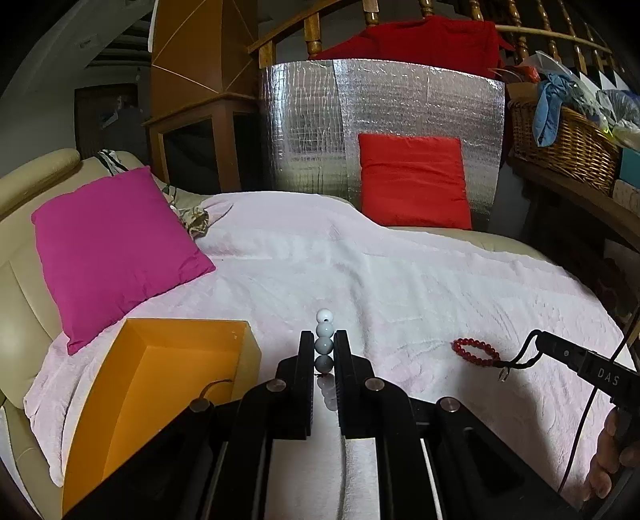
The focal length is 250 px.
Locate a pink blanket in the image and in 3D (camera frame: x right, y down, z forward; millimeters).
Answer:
(360, 260), at (83, -29, 498)

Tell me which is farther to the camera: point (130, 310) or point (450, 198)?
point (450, 198)

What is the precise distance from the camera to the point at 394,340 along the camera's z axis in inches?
12.21

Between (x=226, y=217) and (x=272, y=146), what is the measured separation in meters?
0.520

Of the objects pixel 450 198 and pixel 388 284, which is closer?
pixel 388 284

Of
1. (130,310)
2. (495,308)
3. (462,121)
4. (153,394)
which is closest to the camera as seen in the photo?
(153,394)

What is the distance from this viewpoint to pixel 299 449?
0.198 m

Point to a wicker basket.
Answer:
[560, 140]

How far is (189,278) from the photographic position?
18.66 inches

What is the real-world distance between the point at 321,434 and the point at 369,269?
32.7 cm

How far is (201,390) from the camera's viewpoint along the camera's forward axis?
24.8 centimetres

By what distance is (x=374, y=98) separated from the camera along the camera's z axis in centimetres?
75.8

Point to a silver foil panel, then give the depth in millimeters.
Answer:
(380, 112), 788 millimeters

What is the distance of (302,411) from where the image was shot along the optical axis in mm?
70

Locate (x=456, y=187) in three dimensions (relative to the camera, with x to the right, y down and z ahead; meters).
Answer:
(0.489, -0.311, 0.738)

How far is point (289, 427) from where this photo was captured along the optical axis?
65 mm

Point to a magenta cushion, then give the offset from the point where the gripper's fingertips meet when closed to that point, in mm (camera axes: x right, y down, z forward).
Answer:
[112,248], offset (-420, -88, 232)

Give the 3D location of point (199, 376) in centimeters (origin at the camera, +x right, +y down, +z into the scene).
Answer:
(-15.2, 12.8, 26.4)

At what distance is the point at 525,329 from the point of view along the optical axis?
28.9 centimetres

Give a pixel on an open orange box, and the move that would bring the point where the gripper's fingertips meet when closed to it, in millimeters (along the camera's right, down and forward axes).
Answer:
[160, 360], offset (-228, 88, 152)

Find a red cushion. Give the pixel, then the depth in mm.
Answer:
(412, 180), 757 mm

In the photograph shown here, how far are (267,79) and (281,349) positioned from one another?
40.71 inches

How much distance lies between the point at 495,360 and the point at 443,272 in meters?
0.228
